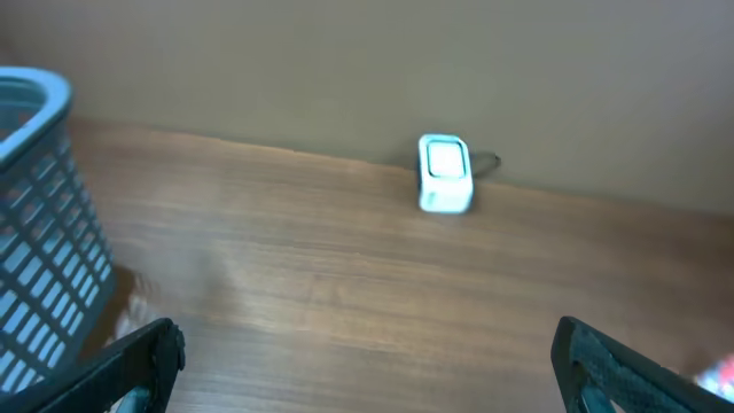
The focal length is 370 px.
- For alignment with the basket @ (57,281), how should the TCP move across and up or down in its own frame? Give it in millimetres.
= left 322, down 166
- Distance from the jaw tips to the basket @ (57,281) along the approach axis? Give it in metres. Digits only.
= 0.238
